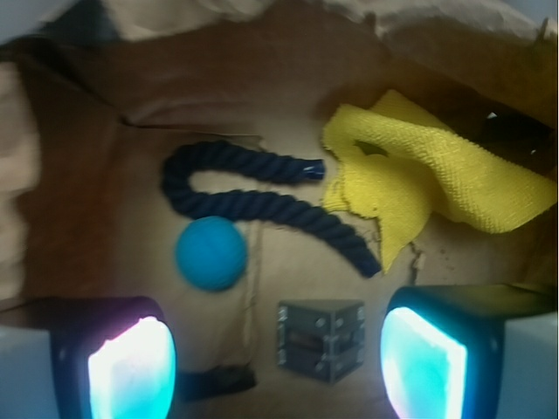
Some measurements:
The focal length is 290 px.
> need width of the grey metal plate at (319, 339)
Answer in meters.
Maybe 0.066m.
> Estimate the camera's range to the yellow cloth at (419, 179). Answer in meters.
0.204m from the camera.
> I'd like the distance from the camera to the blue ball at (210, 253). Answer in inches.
Close to 7.5in.
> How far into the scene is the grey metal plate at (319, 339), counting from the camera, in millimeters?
195mm.
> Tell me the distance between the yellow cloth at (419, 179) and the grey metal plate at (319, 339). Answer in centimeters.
approx 13.4cm
